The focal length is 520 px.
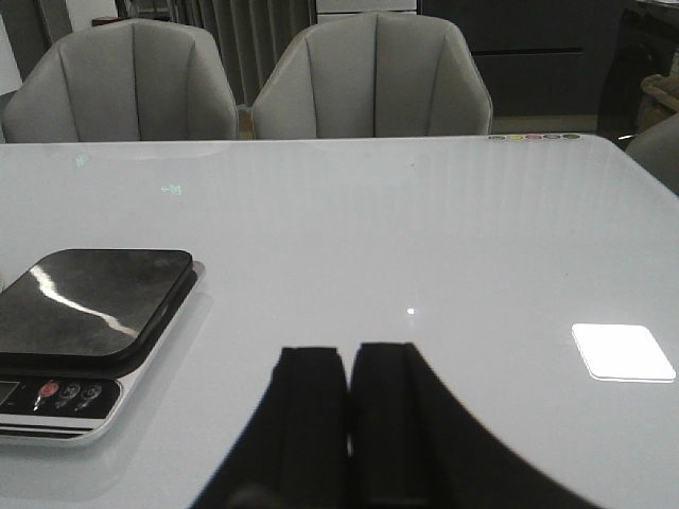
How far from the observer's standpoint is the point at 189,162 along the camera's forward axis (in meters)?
0.798

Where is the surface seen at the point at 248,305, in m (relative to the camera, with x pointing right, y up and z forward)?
(-0.075, -0.055, 0.449)

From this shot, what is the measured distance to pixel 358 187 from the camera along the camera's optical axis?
678 mm

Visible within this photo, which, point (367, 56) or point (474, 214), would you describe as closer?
point (474, 214)

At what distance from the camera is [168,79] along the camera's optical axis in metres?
1.141

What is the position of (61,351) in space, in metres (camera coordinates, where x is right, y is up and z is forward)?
(-0.182, -0.072, 0.348)

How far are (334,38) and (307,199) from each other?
1.942ft

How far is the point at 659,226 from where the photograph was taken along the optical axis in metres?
0.541

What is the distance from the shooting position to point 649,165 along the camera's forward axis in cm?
70.4

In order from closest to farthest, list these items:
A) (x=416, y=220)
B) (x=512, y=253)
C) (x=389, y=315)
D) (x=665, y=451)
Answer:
1. (x=665, y=451)
2. (x=389, y=315)
3. (x=512, y=253)
4. (x=416, y=220)

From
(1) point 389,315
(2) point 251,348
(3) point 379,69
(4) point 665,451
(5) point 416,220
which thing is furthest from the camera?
(3) point 379,69

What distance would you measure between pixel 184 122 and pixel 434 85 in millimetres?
540

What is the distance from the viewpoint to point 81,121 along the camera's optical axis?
1156mm

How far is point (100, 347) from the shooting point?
13.72 inches

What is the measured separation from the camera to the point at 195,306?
45.1 cm

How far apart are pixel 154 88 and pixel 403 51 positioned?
54.8 centimetres

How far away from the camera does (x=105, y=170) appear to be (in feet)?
2.584

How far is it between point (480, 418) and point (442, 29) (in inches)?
36.13

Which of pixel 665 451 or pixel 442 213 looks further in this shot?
pixel 442 213

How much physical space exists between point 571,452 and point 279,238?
347 millimetres

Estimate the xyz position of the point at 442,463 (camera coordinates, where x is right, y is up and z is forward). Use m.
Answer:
(0.015, -0.031, 0.074)

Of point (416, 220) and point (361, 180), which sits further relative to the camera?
point (361, 180)

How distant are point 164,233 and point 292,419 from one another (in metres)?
0.528
